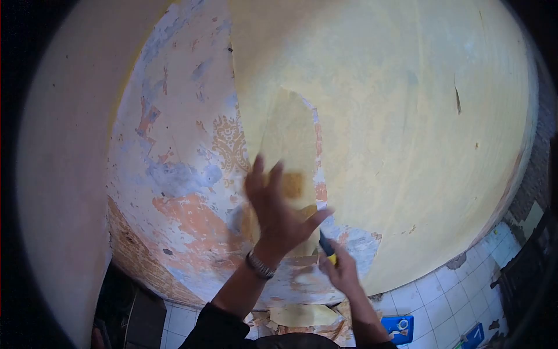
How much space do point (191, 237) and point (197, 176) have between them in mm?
289

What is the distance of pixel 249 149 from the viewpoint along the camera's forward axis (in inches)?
15.20

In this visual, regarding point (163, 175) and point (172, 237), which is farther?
point (172, 237)

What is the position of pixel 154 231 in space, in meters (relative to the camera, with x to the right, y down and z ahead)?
(-0.540, 0.225, 0.542)

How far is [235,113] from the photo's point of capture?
34.0 centimetres

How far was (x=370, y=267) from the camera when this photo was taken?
0.790 m

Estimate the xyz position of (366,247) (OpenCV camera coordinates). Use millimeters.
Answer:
(325, 303, 662)

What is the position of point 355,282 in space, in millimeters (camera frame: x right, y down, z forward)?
(150, 240, 331)

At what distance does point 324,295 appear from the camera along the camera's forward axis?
0.981 m

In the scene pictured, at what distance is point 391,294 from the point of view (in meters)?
1.202

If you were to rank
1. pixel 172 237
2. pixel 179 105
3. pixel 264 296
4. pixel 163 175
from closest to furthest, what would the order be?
pixel 179 105 → pixel 163 175 → pixel 172 237 → pixel 264 296

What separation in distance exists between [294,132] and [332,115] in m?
0.104

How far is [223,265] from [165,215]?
338 mm

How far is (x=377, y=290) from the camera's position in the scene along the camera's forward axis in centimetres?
104.5

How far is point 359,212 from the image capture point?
0.539m

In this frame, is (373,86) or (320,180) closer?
(373,86)

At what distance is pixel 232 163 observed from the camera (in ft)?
1.311

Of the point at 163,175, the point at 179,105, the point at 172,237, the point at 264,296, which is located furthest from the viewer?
the point at 264,296

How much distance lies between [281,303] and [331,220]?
958 millimetres

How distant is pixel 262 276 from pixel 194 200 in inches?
11.98

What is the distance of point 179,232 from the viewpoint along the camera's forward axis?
54.1 centimetres

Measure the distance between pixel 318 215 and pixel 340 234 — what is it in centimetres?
37.1

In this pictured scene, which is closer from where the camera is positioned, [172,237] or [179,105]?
[179,105]
